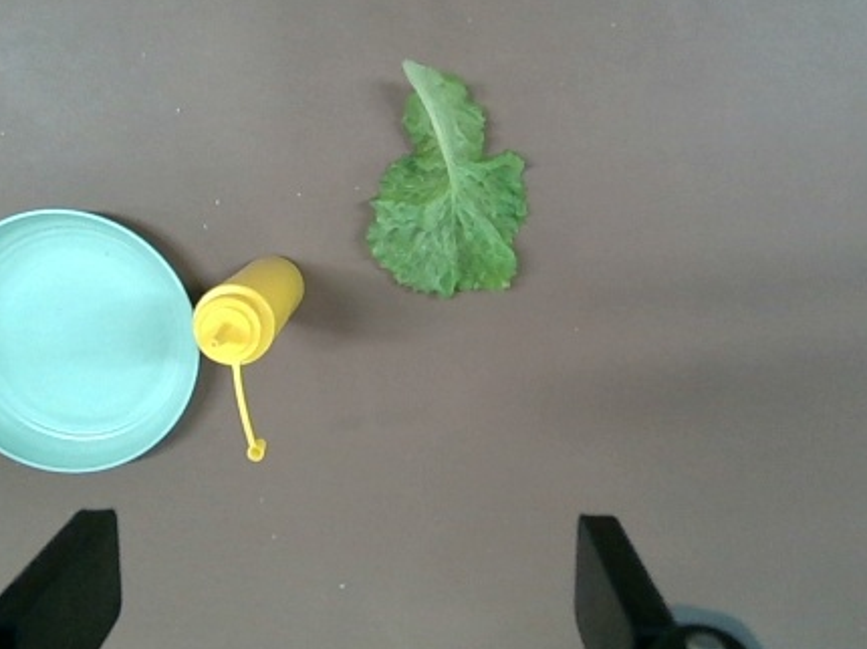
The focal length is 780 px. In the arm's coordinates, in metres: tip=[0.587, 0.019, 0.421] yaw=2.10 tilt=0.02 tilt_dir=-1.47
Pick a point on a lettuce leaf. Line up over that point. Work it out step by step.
Lettuce leaf: at (448, 204)
Spot straight below the gripper: (397, 269)
Offset right in the picture ≈ 0.037 m
Offset up in the picture ≈ 0.048 m
Picture right, in the arm's axes = (cos(yaw), sin(yaw)) = (cos(2.10), sin(2.10)) = (-0.505, 0.863)
Picture up, in the arm's axes = (-sin(yaw), cos(yaw)) = (-0.863, -0.505)
Move = offset right · picture right + offset up · picture up = 0.037 · (-0.505, 0.863) + 0.048 · (-0.863, -0.505) = (-0.060, 0.008) m
Target = tip + move = (0.587, 0.019) + (-0.060, 0.008) = (0.527, 0.027) m
Length of the move = √((-0.060)² + 0.008²) = 0.061 m
Lined up already (within 0.02 m)? 0.061 ≥ 0.02, so no
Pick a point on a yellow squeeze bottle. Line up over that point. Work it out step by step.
Yellow squeeze bottle: at (242, 315)
Spot straight below the gripper: (397, 269)
Offset right in the picture ≈ -0.083 m
Offset up in the picture ≈ -0.005 m
Picture right, in the arm's axes = (cos(yaw), sin(yaw)) = (cos(2.10), sin(2.10)) = (-0.505, 0.863)
Picture up, in the arm's axes = (-sin(yaw), cos(yaw)) = (-0.863, -0.505)
Move = offset right · picture right + offset up · picture up = -0.083 · (-0.505, 0.863) + (-0.005) · (-0.863, -0.505) = (0.046, -0.069) m
Target = tip + move = (0.587, 0.019) + (0.046, -0.069) = (0.633, -0.050) m
Length of the move = √(0.046² + (-0.069)²) = 0.083 m
Lined up already (within 0.02 m)? 0.083 ≥ 0.02, so no
